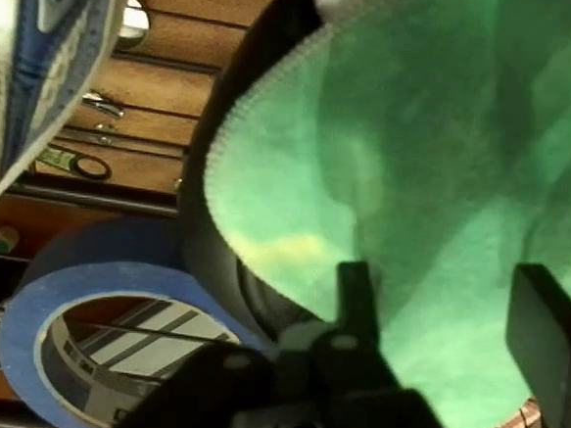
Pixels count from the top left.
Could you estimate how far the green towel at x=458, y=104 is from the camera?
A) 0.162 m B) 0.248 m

A

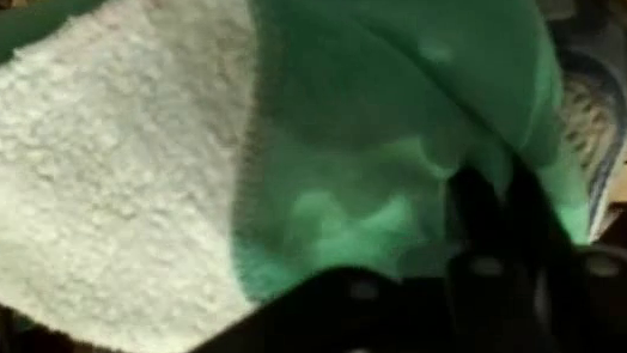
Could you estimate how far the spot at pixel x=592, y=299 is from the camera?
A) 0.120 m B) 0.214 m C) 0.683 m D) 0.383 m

A

